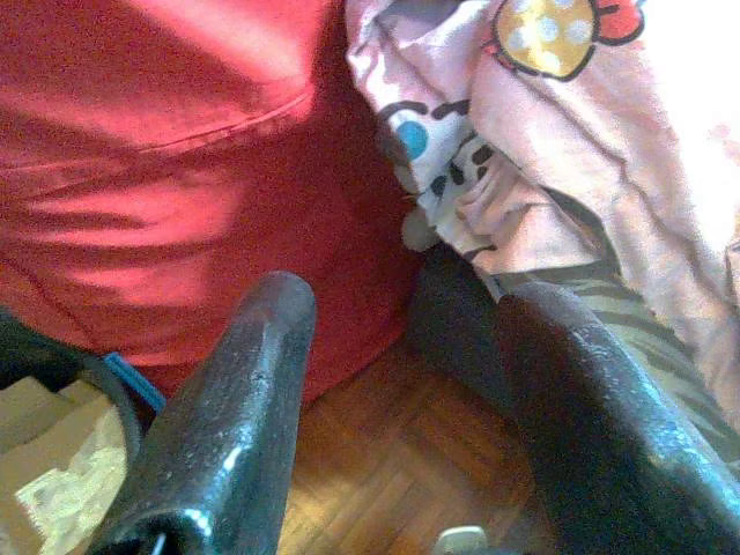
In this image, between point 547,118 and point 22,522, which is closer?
point 547,118

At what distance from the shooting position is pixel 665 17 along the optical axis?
274 mm

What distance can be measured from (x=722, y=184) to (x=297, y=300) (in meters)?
0.296

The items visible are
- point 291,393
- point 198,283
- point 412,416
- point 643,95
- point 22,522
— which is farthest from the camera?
point 412,416

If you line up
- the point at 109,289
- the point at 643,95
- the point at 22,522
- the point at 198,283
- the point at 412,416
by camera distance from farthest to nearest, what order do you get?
the point at 412,416 → the point at 22,522 → the point at 198,283 → the point at 109,289 → the point at 643,95

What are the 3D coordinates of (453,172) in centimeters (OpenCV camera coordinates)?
(6.9, -9.0, 40.6)

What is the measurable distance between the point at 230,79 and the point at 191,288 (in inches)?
7.31

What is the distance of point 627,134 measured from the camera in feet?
0.959

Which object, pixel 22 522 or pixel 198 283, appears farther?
pixel 22 522

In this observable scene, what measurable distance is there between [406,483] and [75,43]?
0.584 m

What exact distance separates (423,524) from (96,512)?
0.370m

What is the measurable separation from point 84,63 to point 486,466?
2.014ft

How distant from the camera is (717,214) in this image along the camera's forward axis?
281 mm

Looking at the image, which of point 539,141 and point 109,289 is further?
point 109,289

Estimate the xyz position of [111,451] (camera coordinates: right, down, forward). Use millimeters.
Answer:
(-264, 175, 469)

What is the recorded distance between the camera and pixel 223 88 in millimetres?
281

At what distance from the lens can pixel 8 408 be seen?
46.0cm

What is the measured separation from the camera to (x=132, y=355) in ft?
1.374

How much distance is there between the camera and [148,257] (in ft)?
1.134

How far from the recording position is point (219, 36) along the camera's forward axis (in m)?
0.254

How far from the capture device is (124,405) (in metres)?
0.380

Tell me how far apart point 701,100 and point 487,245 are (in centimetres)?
17.0

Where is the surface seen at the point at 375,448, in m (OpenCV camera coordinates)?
(0.001, 0.233, 0.640)
